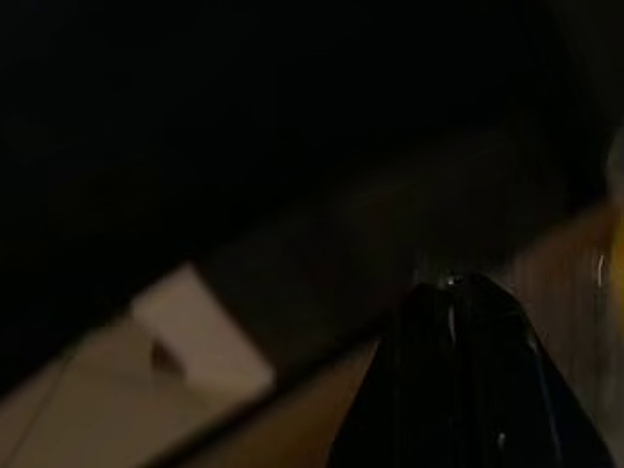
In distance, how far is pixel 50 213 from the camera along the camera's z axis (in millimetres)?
281

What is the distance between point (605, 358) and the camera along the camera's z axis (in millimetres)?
226

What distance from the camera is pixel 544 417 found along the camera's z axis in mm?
71

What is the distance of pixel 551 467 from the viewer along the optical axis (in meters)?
0.068

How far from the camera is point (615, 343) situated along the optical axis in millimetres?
227

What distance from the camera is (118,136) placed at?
28.0 cm

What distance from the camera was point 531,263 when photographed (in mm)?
252

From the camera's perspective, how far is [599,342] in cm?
22.9

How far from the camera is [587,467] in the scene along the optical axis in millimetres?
66
